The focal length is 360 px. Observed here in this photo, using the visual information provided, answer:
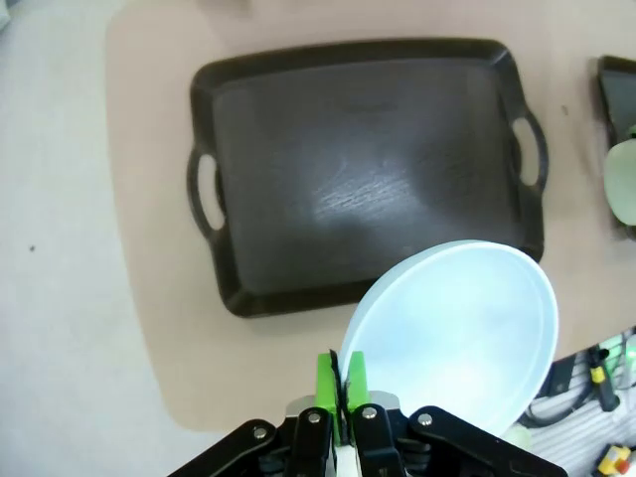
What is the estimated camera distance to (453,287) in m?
0.14

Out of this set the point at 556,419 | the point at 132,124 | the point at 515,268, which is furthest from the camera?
the point at 556,419

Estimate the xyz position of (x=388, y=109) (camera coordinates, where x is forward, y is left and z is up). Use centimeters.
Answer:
(40.4, -9.1, 16.2)

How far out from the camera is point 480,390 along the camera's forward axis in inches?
6.40

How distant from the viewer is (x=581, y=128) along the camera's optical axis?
17.81 inches

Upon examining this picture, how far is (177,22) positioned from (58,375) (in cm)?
54.5

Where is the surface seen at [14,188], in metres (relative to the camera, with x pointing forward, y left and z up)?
(0.400, 0.441, 0.086)

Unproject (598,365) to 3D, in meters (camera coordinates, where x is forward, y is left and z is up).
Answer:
(0.602, -0.652, -0.271)

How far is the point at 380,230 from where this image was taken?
0.42 meters

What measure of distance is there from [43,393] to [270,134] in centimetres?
56.3

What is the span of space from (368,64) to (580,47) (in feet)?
1.43

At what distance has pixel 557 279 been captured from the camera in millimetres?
472

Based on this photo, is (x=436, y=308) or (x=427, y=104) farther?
(x=427, y=104)

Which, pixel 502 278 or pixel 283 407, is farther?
pixel 283 407

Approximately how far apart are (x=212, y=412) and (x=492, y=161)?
0.49m

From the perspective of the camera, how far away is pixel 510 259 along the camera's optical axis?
0.462 feet

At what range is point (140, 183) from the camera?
37.8 cm

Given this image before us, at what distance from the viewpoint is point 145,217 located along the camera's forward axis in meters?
0.38

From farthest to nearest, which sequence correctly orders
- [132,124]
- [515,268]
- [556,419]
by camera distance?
[556,419], [132,124], [515,268]

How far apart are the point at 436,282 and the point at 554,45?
57.1 cm

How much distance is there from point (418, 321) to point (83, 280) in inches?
18.41

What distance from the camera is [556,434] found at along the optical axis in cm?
68.4

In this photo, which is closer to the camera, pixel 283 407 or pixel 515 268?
pixel 515 268
